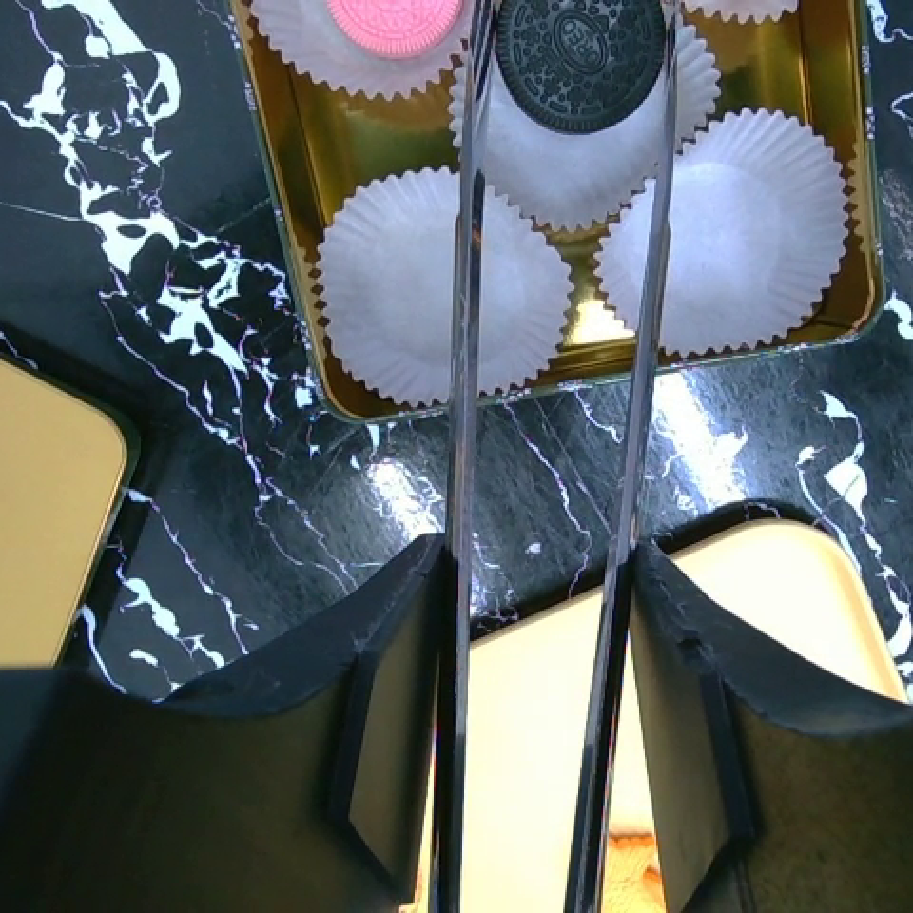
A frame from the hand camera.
Within 0.035 m, is the end effector aimed at the white paper cup seen at (588, 153)? True or false?
true
Give the along-axis distance from the fingertip plane to the white paper cup seen at (588, 153). Roughly is fine.
The white paper cup seen at (588, 153): 0.14 m.
